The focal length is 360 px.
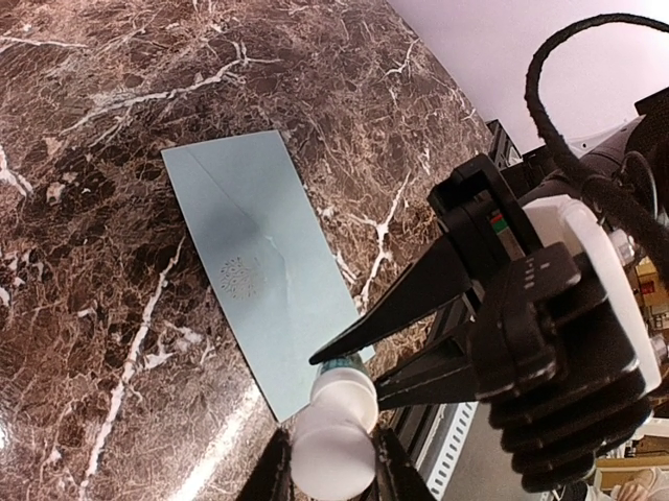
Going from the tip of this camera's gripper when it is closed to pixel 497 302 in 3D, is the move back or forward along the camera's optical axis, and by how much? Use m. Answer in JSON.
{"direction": "back", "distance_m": 0.035}

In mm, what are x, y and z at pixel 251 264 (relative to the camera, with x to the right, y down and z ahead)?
(-54, 9, 259)

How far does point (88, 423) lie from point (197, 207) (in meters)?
0.166

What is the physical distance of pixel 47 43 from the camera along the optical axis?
194 millimetres

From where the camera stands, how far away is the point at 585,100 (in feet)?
1.775

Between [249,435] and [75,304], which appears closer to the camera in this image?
[75,304]

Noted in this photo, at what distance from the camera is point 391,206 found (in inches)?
14.81

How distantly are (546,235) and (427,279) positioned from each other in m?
0.044

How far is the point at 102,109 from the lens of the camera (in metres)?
0.218

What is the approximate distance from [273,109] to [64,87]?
0.187 metres

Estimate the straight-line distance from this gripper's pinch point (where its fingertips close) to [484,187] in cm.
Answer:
9.7

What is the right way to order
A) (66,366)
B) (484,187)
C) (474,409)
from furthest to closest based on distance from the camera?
1. (474,409)
2. (66,366)
3. (484,187)

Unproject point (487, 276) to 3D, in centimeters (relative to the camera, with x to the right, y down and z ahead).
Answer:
(5.6, 0.8, 11.5)

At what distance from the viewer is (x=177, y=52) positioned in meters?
0.265

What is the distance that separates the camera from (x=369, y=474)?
0.080 metres

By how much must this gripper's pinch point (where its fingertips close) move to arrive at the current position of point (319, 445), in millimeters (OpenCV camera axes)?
(-4, -6, -11)

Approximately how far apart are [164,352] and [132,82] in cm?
20.7

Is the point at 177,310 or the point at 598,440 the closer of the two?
the point at 598,440

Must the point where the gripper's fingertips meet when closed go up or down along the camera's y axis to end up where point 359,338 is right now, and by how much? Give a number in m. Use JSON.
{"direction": "up", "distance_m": 0.020}

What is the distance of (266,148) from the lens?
0.967 ft

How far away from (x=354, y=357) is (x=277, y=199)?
0.582 ft

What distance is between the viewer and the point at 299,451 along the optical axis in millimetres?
80

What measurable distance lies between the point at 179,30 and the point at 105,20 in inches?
2.84

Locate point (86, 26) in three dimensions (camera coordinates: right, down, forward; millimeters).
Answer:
(-204, -192, 216)

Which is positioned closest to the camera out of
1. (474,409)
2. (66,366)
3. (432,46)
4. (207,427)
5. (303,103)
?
(66,366)

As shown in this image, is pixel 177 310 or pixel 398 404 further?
pixel 177 310

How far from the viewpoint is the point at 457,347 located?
153mm
